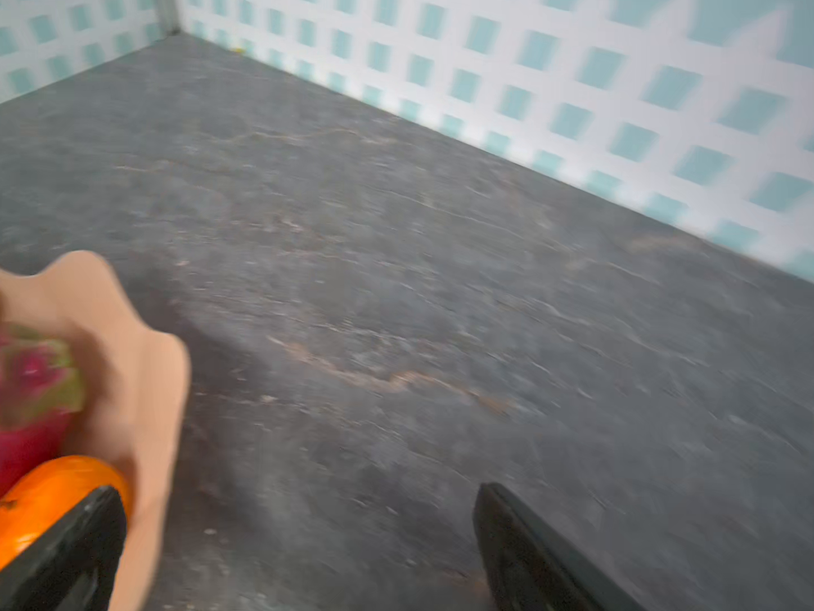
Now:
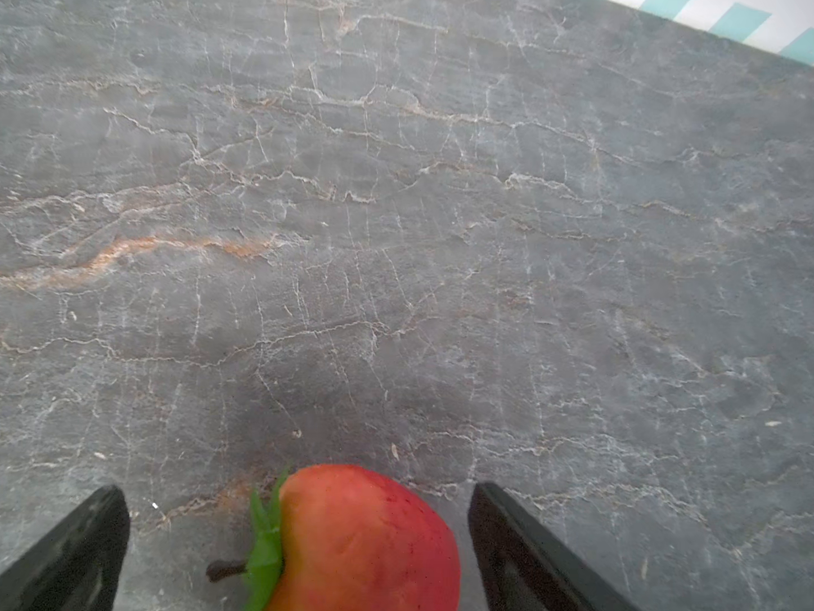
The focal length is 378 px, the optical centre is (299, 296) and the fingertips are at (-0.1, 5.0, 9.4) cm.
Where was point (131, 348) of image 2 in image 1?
[415, 445]
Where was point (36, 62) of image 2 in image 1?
[364, 246]
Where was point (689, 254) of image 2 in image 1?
out of view
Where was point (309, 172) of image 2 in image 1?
[544, 363]
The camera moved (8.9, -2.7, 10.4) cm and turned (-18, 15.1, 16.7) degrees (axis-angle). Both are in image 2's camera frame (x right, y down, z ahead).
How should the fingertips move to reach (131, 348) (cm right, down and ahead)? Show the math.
Match in image 1: (415, 445)
Lens distortion: small
Without the rotation = (415, 445) rotated by (18, -15.1, -16.7) degrees = (326, 295)
Shift in x = 326 − 131 = 195 px
Pixels from centre = 326 − 299 = 27 px
Depth = (focal length × move right − pixels from centre × move ahead) ÷ shift = (378 × 8.9 − 27 × 10.4) ÷ 195 = (3364.2 − 280.8) ÷ 195 = 3083.4 ÷ 195 = 15.8 cm
Right of the camera ≈ -7.0 cm
Down from the camera ≈ 2.0 cm
Offset = (right, down, depth) − fingertips = (-7.0, 2.0, 15.8) − (-0.1, 5.0, 9.4) = (-6.9, -3.0, 6.4) cm
Between the fingers? no
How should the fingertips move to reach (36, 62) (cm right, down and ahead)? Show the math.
Match in image 1: (364, 246)
Lens distortion: small
Without the rotation = (364, 246) rotated by (18, -15.1, -16.7) degrees = (228, 113)
Shift in x = 228 − 36 = 192 px
Pixels from centre = 228 − 299 = -71 px
Depth = (focal length × move right − pixels from centre × move ahead) ÷ shift = (378 × 8.9 − (-71) × 10.4) ÷ 192 = (3364.2 − (-738.4)) ÷ 192 = 4102.6 ÷ 192 = 21.4 cm
Right of the camera ≈ -14.9 cm
Down from the camera ≈ -12.4 cm
Offset = (right, down, depth) − fingertips = (-14.9, -12.4, 21.4) − (-0.1, 5.0, 9.4) = (-14.8, -17.4, 12.0) cm
Between the fingers? no
